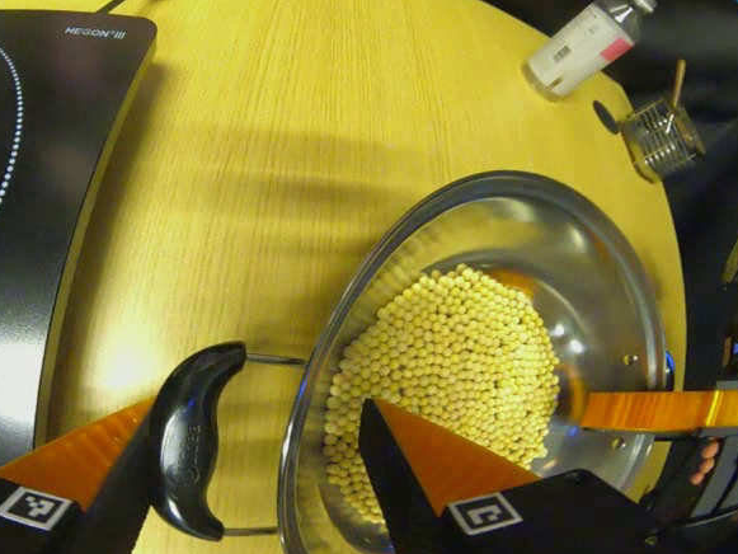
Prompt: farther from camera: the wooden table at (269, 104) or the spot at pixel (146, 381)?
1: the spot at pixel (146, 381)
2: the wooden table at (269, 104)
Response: 2

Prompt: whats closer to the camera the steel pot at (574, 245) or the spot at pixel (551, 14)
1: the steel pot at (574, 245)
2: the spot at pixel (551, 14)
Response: 1

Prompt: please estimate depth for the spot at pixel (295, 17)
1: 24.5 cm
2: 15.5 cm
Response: 1

